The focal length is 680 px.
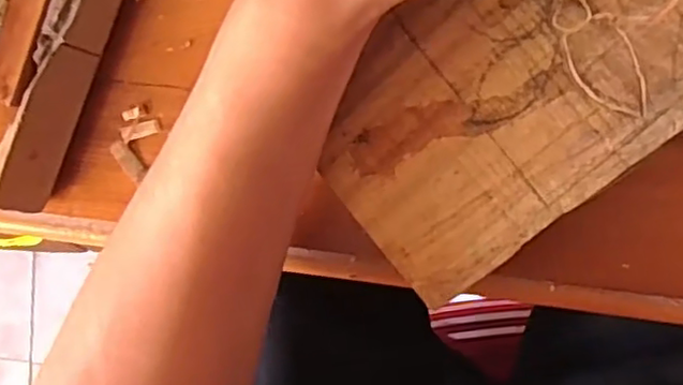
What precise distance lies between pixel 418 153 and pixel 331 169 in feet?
0.11

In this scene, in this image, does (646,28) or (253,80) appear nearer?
(253,80)

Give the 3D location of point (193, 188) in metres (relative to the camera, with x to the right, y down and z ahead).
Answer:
(-0.047, -0.002, 0.217)

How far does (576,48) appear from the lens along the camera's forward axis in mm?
244

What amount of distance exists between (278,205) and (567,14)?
0.12 metres

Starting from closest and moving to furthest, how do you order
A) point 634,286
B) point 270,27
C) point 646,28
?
point 270,27
point 646,28
point 634,286

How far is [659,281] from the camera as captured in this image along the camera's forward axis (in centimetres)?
28.6

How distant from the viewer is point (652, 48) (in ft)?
0.79

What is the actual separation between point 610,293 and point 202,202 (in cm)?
18.2

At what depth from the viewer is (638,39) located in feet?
0.79

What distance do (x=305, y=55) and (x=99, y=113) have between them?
0.15 metres

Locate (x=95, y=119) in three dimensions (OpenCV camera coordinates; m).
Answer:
(-0.114, -0.034, 0.314)

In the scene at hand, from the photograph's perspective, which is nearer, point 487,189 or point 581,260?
point 487,189

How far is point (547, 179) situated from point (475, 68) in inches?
1.90

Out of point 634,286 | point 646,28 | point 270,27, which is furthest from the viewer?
point 634,286

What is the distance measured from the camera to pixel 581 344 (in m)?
0.41

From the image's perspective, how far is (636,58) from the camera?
24.1 cm

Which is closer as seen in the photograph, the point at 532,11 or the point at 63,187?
the point at 532,11

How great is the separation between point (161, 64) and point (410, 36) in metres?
0.12

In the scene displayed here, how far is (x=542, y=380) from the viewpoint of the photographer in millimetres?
400

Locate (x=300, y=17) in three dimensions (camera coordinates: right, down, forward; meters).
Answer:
(-0.012, -0.053, 0.205)

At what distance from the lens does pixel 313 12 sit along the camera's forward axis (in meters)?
0.20

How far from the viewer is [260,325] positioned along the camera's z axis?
258 millimetres
